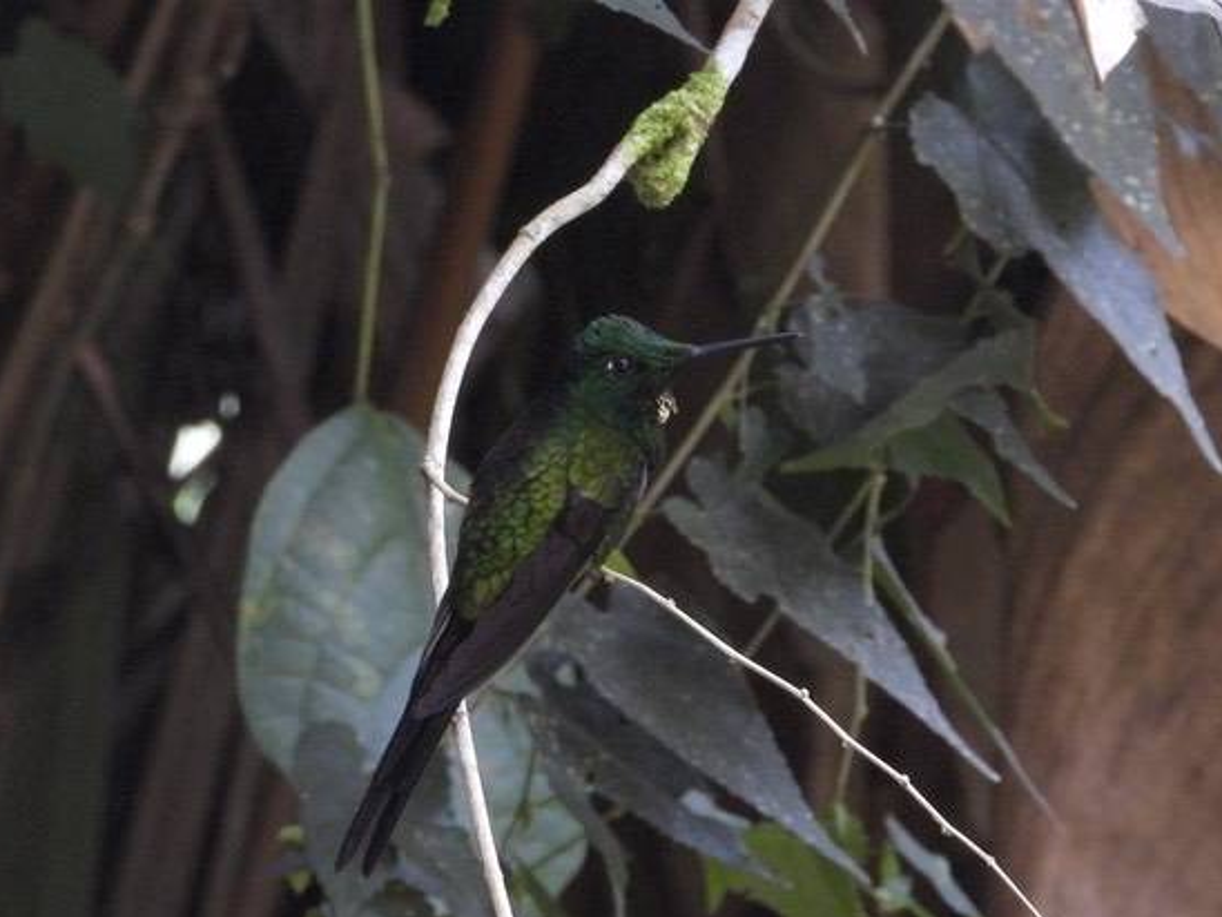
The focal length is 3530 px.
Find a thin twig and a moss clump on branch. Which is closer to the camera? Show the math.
Thin twig: at (803, 253), depth ~ 69.6 cm
Moss clump on branch: at (674, 137), depth ~ 58.6 cm
Compare the depths: 58.6 < 69.6
Closer to the camera: moss clump on branch
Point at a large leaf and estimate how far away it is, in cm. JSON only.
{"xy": [366, 634], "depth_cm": 69.6}
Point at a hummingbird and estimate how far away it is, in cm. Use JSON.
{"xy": [531, 534], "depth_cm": 60.5}
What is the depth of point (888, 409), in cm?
66.5
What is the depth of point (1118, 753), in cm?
79.8
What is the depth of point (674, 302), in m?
0.868
